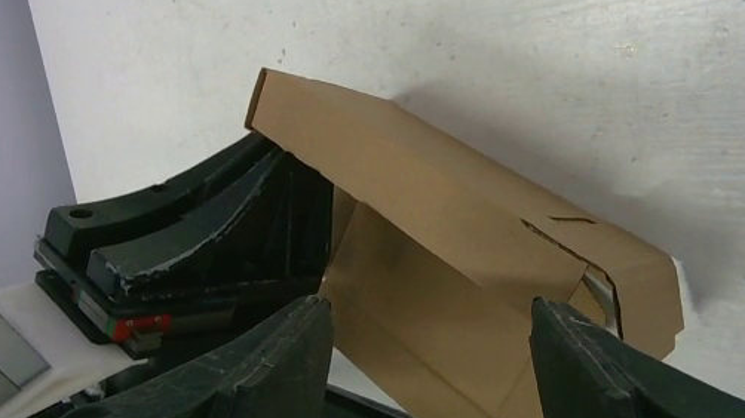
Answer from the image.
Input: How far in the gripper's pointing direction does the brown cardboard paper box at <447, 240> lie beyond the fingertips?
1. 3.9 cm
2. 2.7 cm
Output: 2
